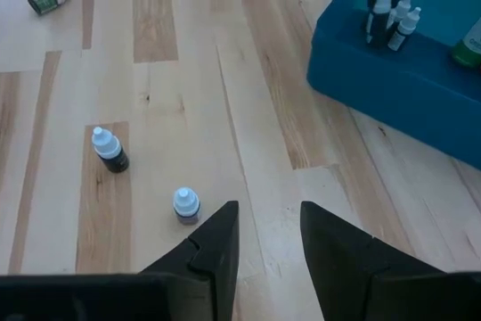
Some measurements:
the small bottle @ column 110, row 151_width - 1.8 cm
